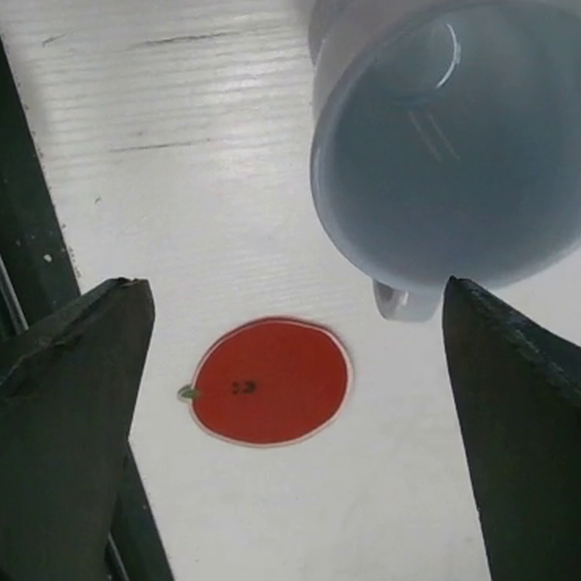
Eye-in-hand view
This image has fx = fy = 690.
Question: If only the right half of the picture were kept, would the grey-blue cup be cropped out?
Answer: No.

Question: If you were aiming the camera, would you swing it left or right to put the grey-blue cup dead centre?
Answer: Right.

